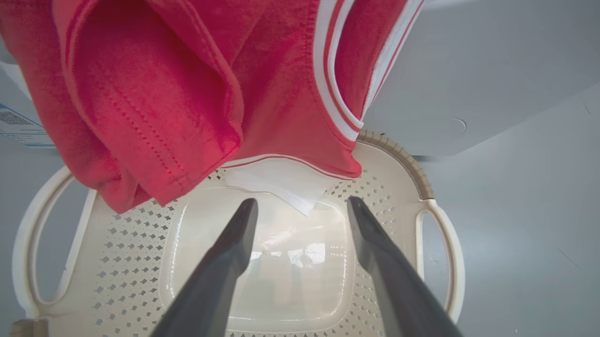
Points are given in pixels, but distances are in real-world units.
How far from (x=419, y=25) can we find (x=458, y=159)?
13.67 inches

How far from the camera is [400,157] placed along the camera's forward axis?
0.630ft

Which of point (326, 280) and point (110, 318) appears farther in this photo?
point (326, 280)

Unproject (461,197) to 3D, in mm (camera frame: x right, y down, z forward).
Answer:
(273, 32, 383)

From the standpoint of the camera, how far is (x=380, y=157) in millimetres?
205

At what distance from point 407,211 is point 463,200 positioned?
26.3 centimetres

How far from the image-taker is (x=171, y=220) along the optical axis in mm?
238

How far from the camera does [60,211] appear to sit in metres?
0.23

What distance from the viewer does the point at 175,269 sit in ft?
0.76

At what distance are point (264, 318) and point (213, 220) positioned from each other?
11.8cm

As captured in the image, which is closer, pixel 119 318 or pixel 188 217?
pixel 119 318

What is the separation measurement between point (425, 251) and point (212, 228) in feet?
1.00

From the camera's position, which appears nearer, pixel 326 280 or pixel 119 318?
pixel 119 318

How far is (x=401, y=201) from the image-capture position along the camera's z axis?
202mm

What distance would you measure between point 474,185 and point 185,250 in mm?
460

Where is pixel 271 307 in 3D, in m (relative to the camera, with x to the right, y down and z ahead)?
(-0.032, 0.140, 0.245)

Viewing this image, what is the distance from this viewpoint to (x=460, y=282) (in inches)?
5.79

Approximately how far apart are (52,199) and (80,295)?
7.8cm

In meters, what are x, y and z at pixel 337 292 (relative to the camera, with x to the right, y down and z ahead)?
(0.041, 0.129, 0.255)

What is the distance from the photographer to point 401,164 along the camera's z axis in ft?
0.64

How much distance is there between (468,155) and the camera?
40.6 cm
